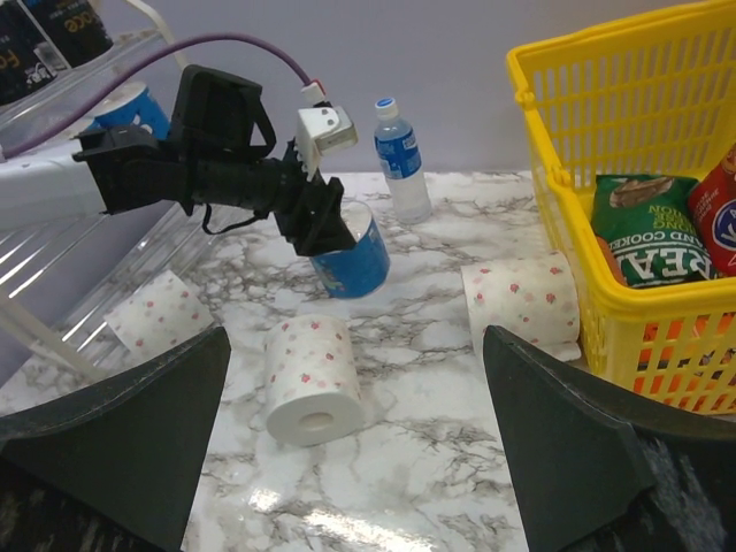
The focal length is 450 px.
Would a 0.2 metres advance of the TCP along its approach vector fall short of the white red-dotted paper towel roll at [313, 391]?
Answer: No
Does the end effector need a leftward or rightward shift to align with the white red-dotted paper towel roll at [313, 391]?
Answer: left
